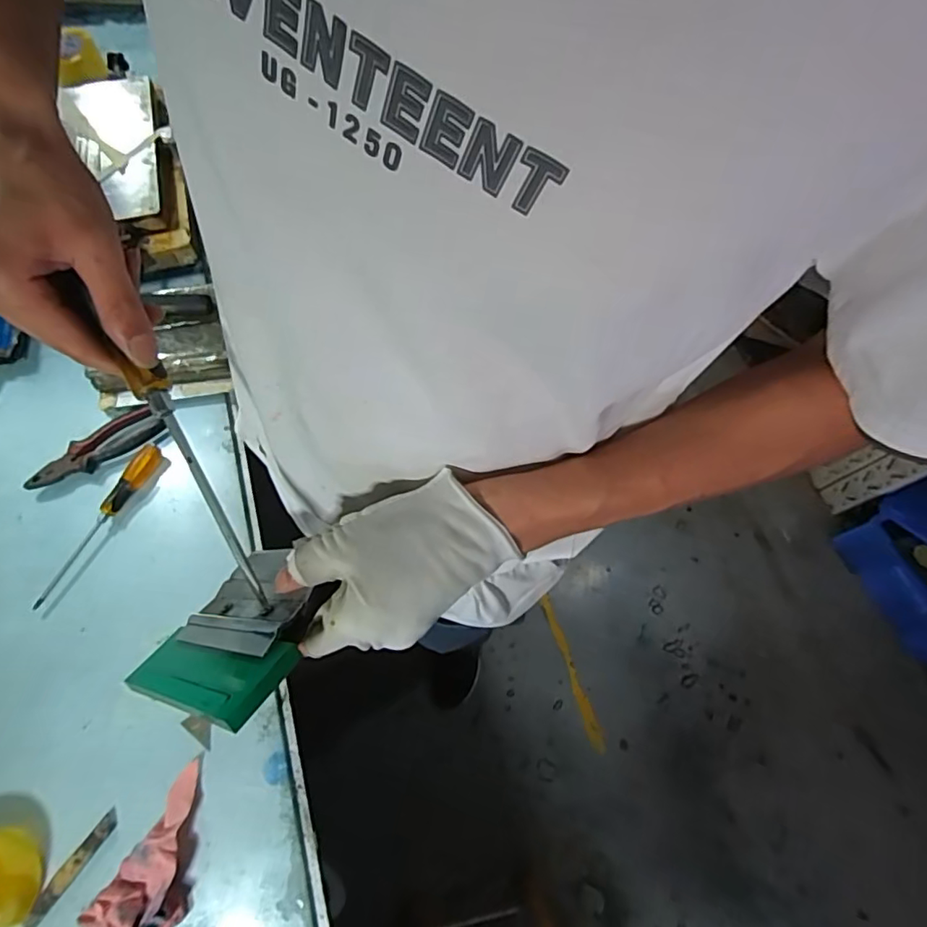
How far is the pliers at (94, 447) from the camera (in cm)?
76.1
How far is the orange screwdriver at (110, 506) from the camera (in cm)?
72.2
